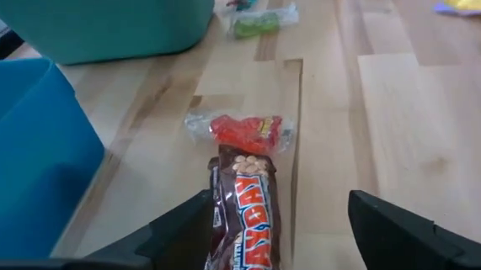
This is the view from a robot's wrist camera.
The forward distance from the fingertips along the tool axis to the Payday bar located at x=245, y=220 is 0.3 inches.
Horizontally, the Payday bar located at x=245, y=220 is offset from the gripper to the left.
